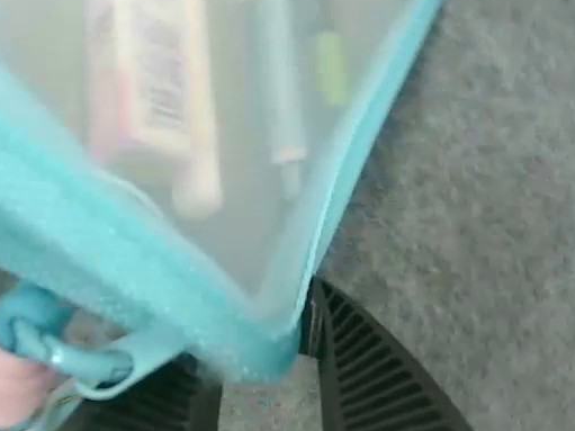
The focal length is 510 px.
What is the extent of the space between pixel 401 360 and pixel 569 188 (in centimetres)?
19.6

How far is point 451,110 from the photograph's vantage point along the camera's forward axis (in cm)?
23.2

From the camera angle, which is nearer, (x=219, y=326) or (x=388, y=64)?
(x=219, y=326)

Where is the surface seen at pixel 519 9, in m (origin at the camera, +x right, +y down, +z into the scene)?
(0.117, -0.104, 0.253)

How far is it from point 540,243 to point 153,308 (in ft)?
0.680

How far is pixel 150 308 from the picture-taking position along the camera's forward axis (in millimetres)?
91

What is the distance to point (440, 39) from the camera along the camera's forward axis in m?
0.238

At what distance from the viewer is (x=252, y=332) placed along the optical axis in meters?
0.107

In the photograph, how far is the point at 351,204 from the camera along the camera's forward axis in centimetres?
21.4

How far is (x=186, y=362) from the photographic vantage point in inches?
3.93

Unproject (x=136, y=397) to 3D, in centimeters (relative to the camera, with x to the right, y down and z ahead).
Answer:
(-2.6, 3.2, 9.0)

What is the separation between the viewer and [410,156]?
0.222 meters

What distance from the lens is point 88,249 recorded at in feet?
0.275

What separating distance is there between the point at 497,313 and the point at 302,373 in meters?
0.095

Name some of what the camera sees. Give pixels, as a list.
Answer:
- eraser-like block [152,60]

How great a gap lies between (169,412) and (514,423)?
0.198 metres

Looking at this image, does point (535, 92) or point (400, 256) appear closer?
point (400, 256)

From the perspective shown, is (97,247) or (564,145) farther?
(564,145)
